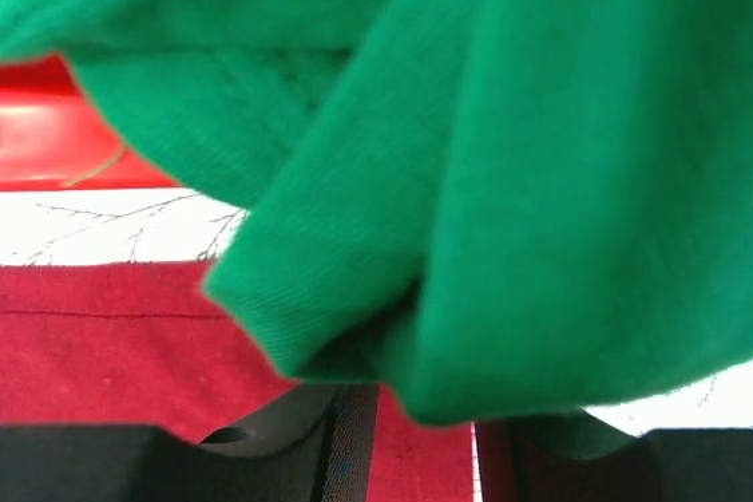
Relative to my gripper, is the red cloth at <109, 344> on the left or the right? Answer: left
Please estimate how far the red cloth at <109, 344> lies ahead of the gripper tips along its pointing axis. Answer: 0.2 in
